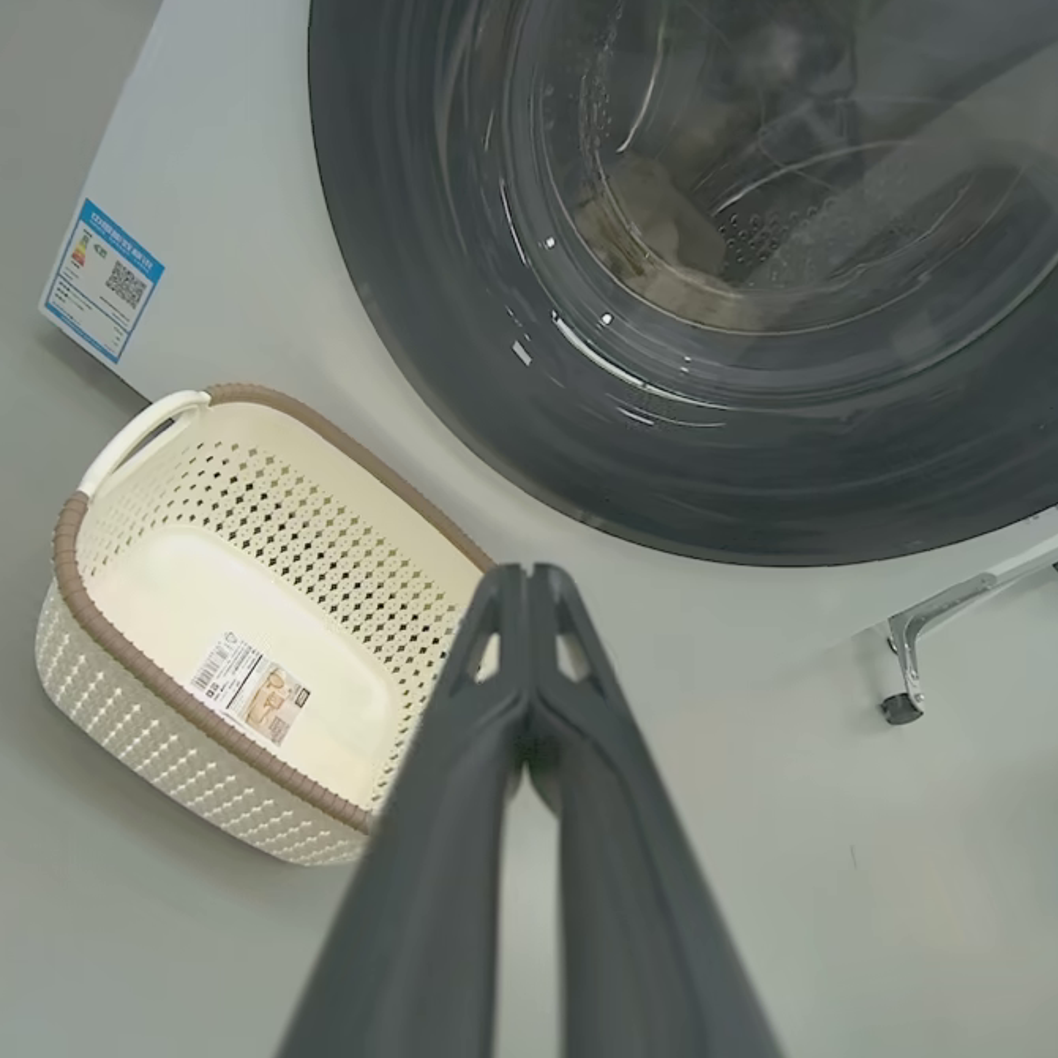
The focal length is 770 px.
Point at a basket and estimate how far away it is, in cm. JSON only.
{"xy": [267, 575], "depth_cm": 60.1}
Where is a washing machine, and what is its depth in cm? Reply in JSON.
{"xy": [815, 251], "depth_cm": 44.6}
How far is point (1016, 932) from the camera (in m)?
1.146
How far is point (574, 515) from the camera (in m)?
0.506
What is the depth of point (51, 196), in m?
0.694
